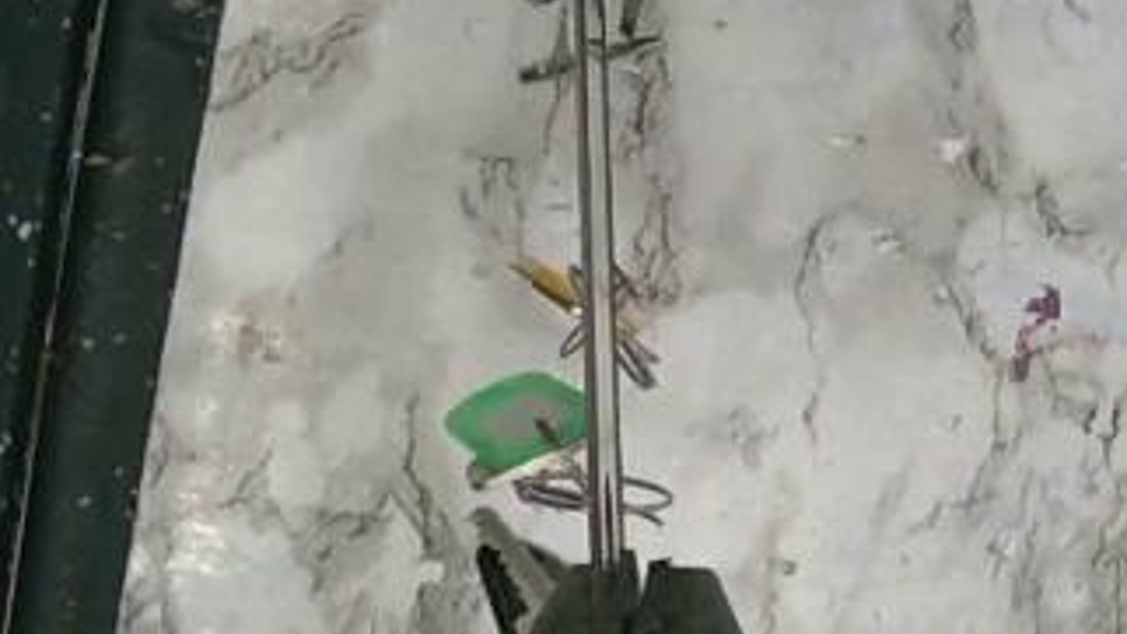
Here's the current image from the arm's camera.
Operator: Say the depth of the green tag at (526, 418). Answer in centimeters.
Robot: 33.9
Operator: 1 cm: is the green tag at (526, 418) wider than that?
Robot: Yes.
